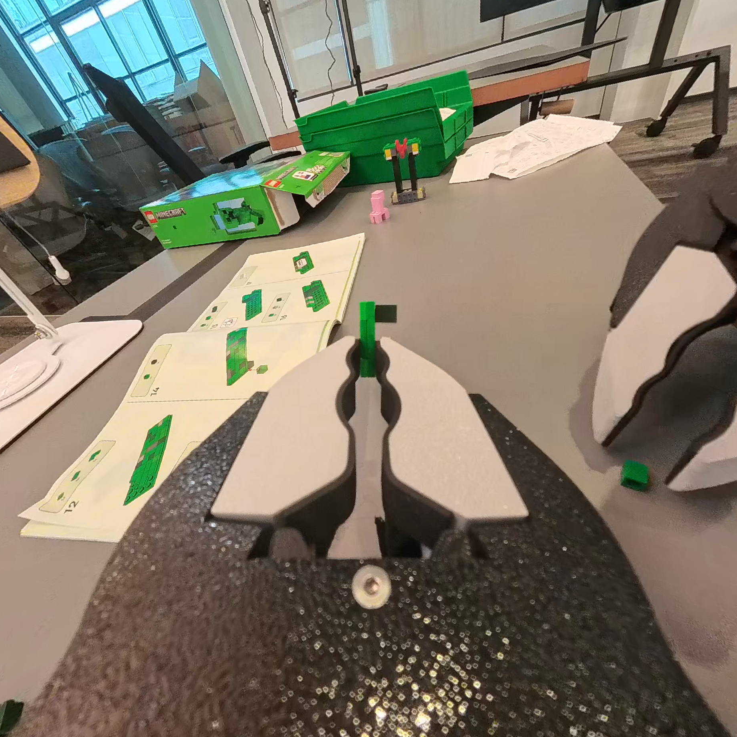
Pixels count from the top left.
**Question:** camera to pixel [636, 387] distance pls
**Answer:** 0.14 metres

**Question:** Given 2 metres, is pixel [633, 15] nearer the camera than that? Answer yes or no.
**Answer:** no

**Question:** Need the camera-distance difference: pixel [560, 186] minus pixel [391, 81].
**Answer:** -2.92 metres

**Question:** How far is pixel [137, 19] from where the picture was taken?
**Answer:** 3.40 metres

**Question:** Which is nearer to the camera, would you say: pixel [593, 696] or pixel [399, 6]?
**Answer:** pixel [593, 696]

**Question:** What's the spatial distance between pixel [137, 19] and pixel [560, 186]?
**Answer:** 5.37 metres

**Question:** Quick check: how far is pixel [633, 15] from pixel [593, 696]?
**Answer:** 4.21 metres

